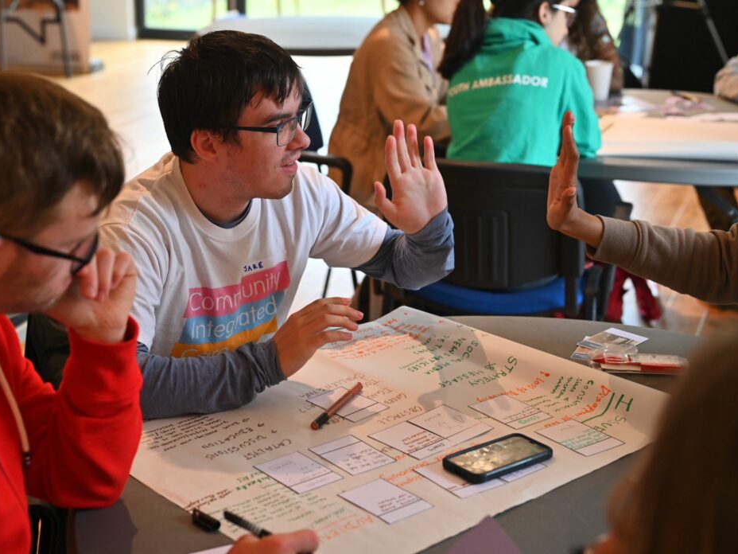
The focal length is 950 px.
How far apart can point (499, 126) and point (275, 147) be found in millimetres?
1147

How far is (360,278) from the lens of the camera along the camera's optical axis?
173 inches

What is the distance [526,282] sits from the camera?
8.33 feet

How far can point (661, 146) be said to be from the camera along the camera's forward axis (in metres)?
2.86

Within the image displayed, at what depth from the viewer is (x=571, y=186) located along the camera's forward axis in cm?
169

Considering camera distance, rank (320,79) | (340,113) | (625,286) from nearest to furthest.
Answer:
(340,113)
(625,286)
(320,79)

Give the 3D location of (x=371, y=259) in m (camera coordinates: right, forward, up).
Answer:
(0.01, 1.88, 0.04)

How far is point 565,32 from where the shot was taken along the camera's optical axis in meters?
3.00

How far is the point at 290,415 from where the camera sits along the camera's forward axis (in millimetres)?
1348

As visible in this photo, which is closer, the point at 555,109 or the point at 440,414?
the point at 440,414

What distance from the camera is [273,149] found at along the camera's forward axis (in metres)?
1.68

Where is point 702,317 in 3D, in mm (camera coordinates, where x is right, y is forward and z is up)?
(1347, 3823, -165)

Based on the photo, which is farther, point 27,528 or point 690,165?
point 690,165

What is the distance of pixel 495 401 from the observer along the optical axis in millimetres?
1386

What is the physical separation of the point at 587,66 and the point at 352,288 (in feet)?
4.44

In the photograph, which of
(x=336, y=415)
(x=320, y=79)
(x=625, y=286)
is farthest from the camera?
(x=320, y=79)

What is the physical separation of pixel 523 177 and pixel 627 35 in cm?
479

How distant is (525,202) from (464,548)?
1.47 m

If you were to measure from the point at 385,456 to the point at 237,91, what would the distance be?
0.74 metres

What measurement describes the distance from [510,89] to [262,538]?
1.92 metres

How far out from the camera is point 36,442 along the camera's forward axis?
1199mm

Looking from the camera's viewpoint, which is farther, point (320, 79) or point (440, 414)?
point (320, 79)

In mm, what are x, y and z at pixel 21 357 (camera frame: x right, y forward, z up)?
(-447, 1212, -104)
